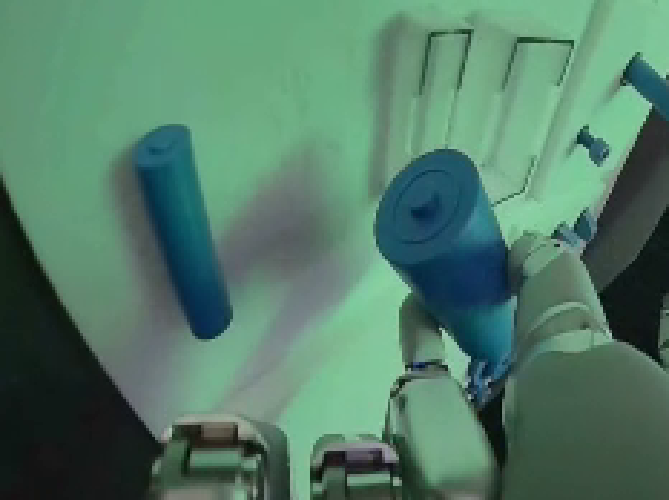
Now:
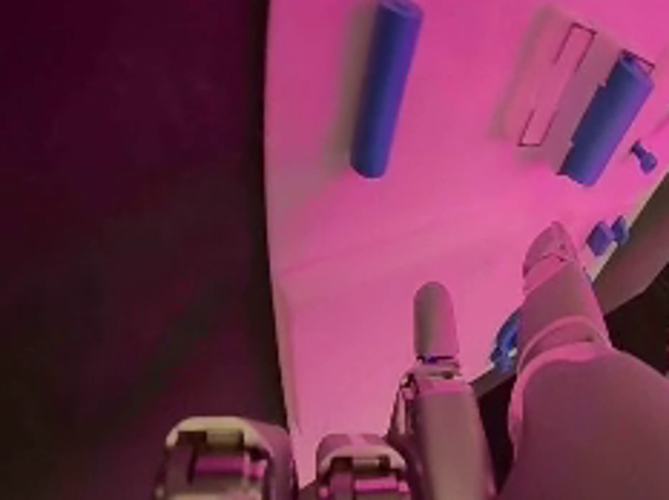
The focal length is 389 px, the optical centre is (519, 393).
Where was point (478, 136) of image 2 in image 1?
[356, 208]
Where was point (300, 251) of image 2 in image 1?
[186, 411]
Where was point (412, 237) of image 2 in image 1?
[316, 337]
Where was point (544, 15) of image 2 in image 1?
[393, 35]
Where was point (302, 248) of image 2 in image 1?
[188, 408]
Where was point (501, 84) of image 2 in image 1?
[364, 140]
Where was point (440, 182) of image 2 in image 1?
[327, 274]
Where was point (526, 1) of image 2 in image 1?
[361, 28]
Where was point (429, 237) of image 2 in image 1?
[338, 327]
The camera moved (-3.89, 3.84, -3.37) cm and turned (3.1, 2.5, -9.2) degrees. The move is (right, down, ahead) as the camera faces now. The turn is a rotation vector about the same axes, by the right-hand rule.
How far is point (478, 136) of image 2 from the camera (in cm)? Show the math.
In image 1: (356, 208)
Lens distortion: too large to triangulate
Estimated depth ≈ 16.8 cm
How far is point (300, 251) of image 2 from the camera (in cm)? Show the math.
In image 1: (186, 411)
Lens distortion: too large to triangulate
Estimated depth ≈ 14.3 cm
